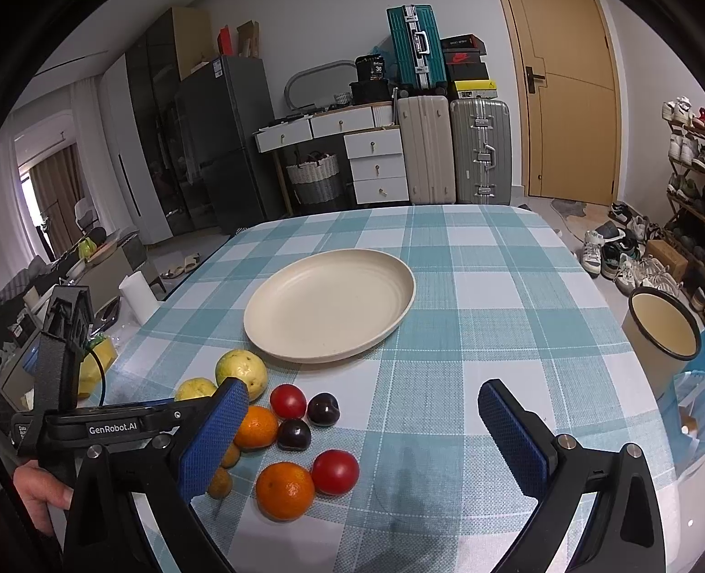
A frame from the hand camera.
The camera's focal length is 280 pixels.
viewer distance to the surface at (370, 89)	137 centimeters.
nearest to cam (the surface at (476, 200)|the surface at (316, 299))	The surface at (316, 299).
real distance the surface at (409, 384) to the surface at (200, 138)	232 centimeters.
camera-nearest of the surface at (307, 199) and the surface at (360, 107)	The surface at (360, 107).
lens-to-surface at (409, 384) distance	22 centimeters.
the surface at (200, 138) depth from viewpoint	173 centimeters.
range the surface at (307, 199) to the surface at (360, 107)	73 centimeters.
